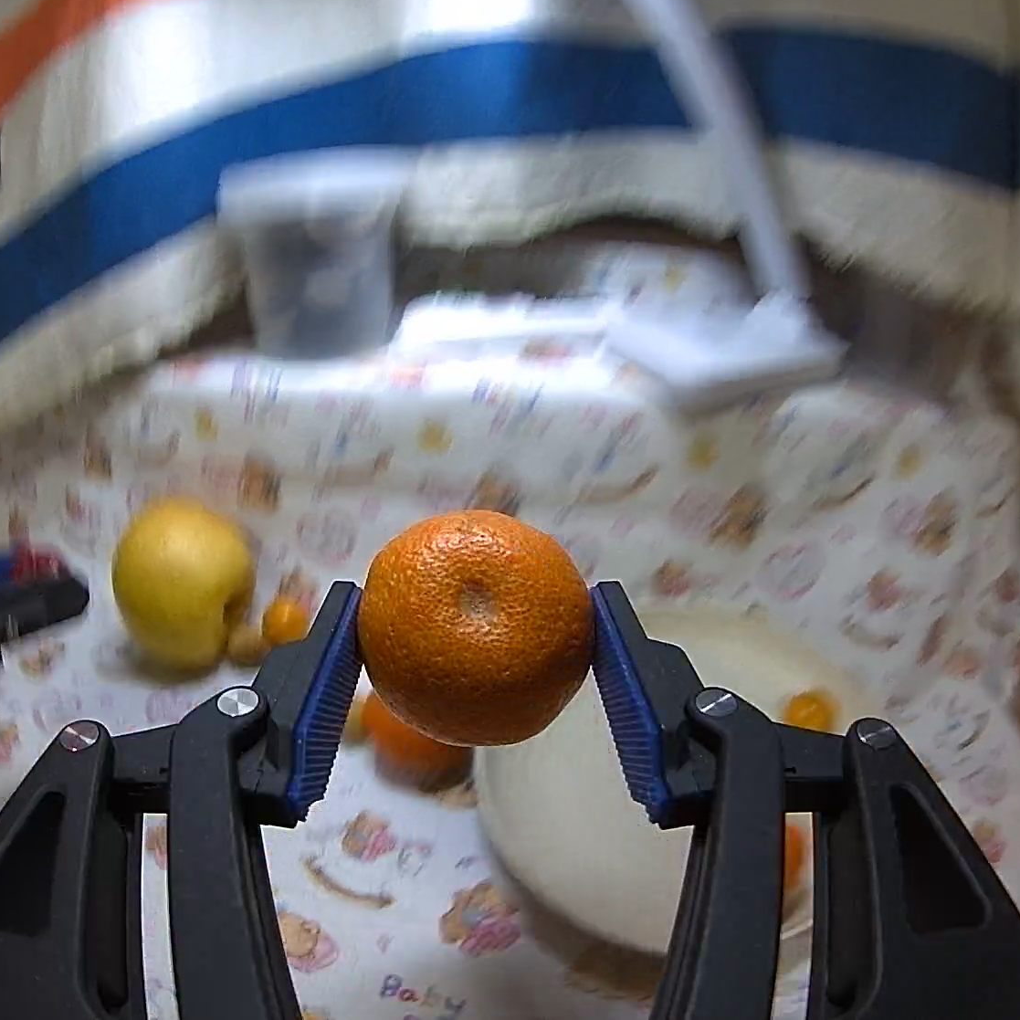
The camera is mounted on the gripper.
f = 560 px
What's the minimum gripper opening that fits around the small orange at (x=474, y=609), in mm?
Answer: 46mm.
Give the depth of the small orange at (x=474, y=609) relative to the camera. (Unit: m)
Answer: 0.099m.
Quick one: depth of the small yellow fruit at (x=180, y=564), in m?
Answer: 0.245m.
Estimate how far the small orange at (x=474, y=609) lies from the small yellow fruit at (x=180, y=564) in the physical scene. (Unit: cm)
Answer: 20.8cm.
